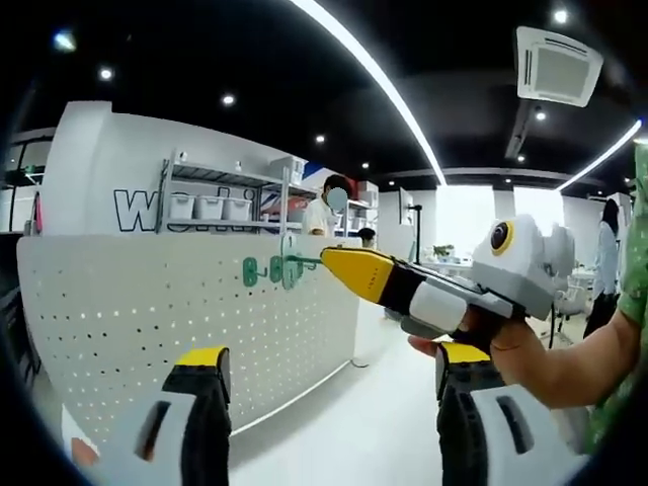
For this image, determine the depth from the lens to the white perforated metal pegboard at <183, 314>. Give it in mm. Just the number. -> 222
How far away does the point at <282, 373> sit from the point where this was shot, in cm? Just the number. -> 36.8
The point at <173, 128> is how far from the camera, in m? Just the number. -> 1.828
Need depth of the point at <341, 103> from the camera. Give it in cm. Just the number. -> 246.7
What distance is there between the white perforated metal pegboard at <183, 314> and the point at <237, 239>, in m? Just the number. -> 0.132
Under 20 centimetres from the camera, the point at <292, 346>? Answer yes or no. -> No
